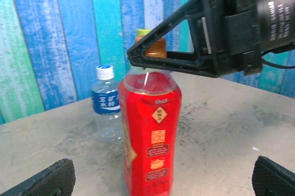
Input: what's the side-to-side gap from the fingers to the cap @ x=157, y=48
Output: Left 0.6 centimeters
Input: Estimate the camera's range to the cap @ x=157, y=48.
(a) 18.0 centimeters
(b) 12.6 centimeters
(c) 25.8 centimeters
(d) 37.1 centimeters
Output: (a) 18.0 centimeters
